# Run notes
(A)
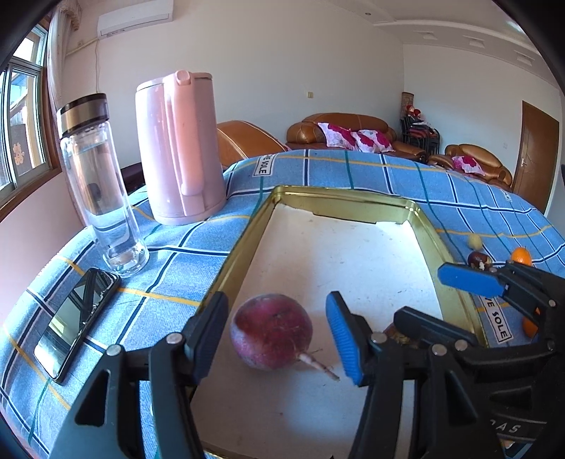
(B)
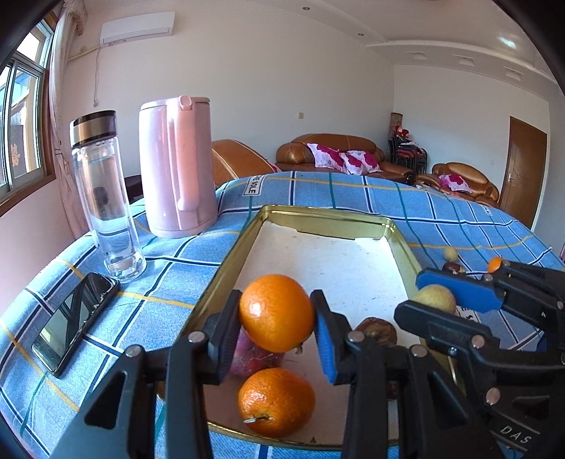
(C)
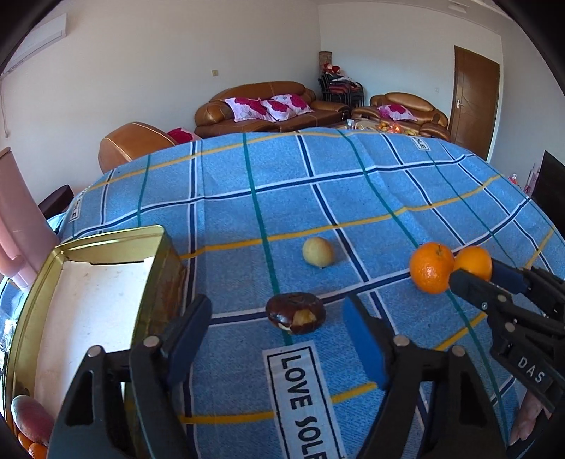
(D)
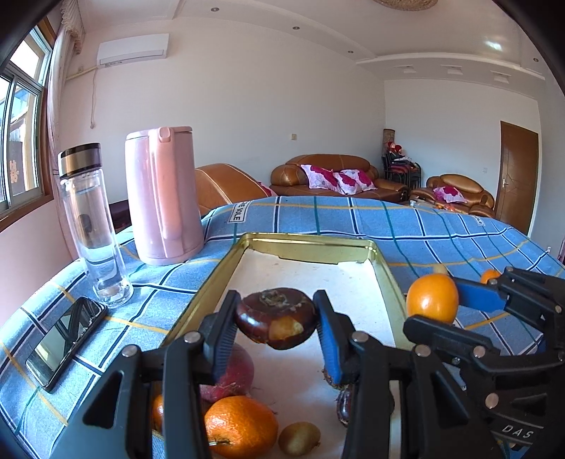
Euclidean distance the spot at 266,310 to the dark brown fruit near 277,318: 0.3 inches
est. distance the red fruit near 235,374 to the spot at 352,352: 3.4 inches
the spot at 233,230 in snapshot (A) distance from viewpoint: 11.1 inches
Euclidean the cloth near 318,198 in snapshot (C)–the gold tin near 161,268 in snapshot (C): 7.6 inches
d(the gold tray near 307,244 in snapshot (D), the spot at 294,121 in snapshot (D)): 113.8 inches
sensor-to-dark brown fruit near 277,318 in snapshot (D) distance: 3.6 inches
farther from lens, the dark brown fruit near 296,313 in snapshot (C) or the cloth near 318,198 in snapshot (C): The cloth
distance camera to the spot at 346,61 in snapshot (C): 112.2 inches
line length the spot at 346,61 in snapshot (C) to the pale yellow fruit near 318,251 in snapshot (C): 176.9 inches
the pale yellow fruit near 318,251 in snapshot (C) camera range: 7.2 inches
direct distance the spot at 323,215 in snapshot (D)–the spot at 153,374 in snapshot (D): 15.8 inches
